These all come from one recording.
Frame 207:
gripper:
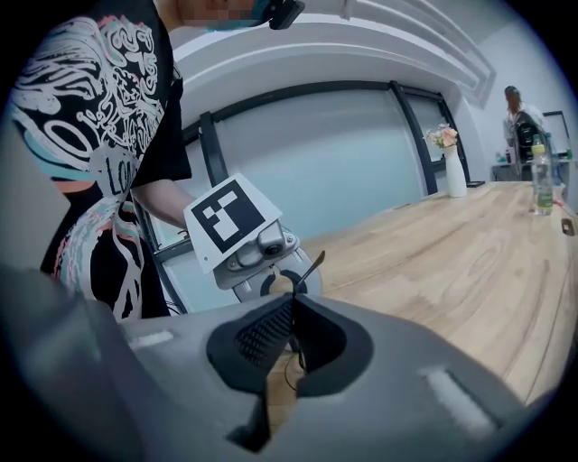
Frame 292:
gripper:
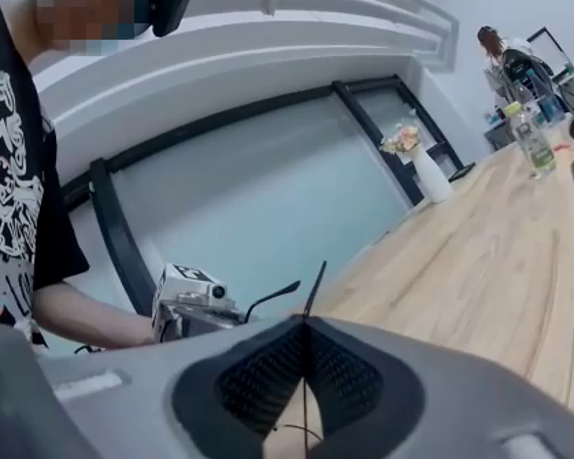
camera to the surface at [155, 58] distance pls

Its depth is about 760 mm.

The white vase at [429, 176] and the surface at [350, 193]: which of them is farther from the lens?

The surface at [350, 193] lies farther out.

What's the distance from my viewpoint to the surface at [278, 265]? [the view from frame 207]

The depth is 153 mm.

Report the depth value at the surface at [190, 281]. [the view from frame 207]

Depth: 1018 mm.

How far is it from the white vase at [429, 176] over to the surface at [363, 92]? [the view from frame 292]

About 1415 mm apart.

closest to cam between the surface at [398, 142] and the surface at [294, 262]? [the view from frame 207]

The nearer one is the surface at [294, 262].

